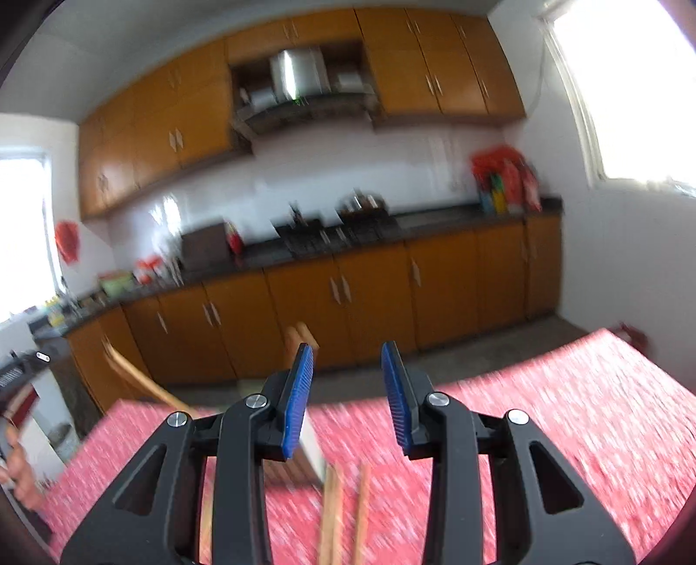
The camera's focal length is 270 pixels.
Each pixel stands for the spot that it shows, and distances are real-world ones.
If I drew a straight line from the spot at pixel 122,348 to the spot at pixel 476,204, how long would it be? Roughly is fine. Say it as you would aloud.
nine feet
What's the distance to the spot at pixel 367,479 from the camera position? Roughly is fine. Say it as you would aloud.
one foot
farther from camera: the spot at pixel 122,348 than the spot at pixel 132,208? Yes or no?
no
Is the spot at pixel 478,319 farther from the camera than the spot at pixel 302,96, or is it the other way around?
the spot at pixel 478,319
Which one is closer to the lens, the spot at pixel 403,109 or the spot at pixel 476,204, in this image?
the spot at pixel 403,109
